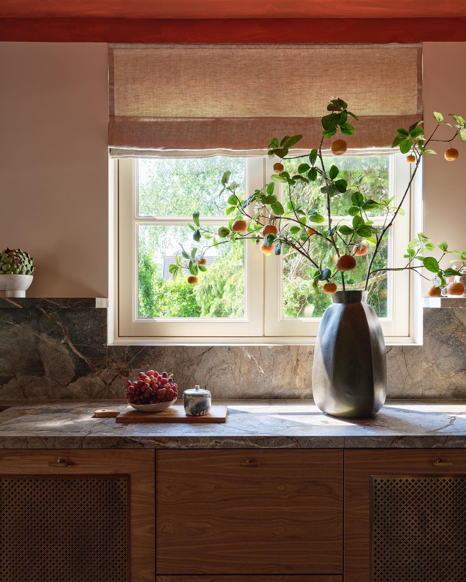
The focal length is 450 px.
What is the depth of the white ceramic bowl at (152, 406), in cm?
176.7
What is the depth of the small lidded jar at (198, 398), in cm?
171.5
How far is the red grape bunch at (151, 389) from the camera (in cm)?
178.0
